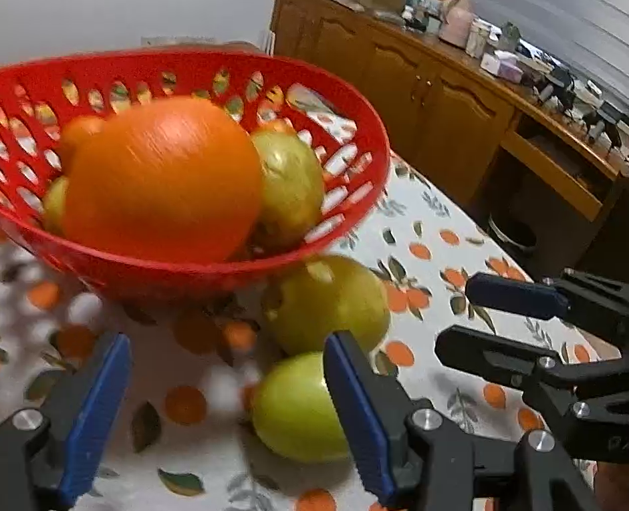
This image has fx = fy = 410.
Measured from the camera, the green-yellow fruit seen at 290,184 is 20.5 cm away.
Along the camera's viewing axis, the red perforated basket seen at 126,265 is 11.7 cm out.
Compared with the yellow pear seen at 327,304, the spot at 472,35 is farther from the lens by 130.0 cm.
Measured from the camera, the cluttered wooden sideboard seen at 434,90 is 145.0 cm away.
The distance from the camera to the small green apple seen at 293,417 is 15.3 cm.
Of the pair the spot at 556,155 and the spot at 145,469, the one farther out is the spot at 556,155.
